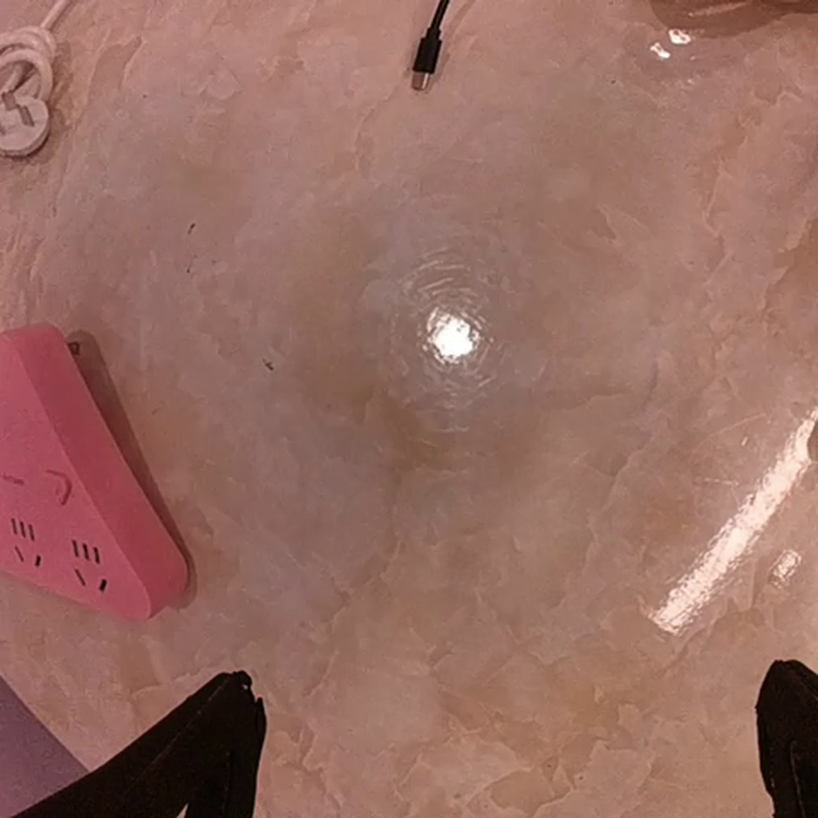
Prompt: If you guide a person facing the camera toward the pink triangular power strip by clock directions, with 12 straight ahead, is it closer to 3 o'clock or 9 o'clock?
Response: 3 o'clock

Prompt: If the pink triangular power strip were pushed directly away from the centre of the photo, which way would it move in the image, left or right?
Response: left

Prompt: Trimming the image from the top edge downward, which of the plug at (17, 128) or the pink triangular power strip stays visible longer?
Response: the pink triangular power strip

Prompt: Would the plug mostly fit inside a crop of the image's right half?
Response: no

Prompt: If the photo were flipped upside down, which of the pink triangular power strip or the plug would end up nearer the top edge?
Response: the pink triangular power strip

Prompt: Suppose a hand presses on the camera-view left side of the plug and shoves it sideways; will the plug go toward the gripper or away from the gripper?
Response: toward the gripper

